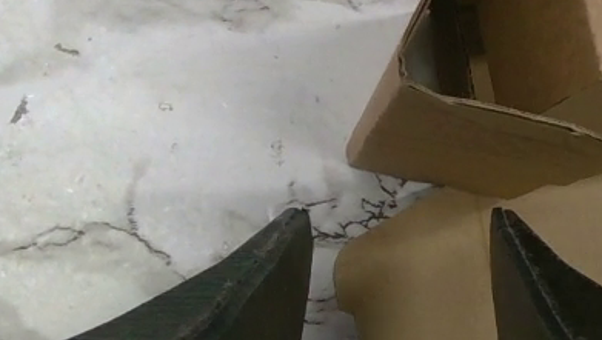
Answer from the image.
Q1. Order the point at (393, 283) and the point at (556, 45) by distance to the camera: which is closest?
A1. the point at (556, 45)

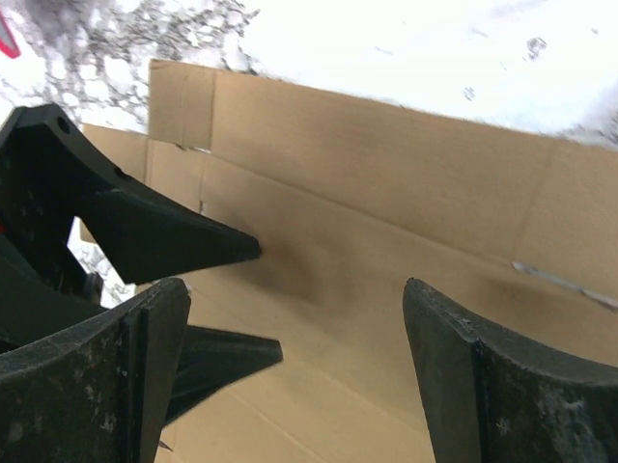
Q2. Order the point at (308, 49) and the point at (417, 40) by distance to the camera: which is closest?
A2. the point at (417, 40)

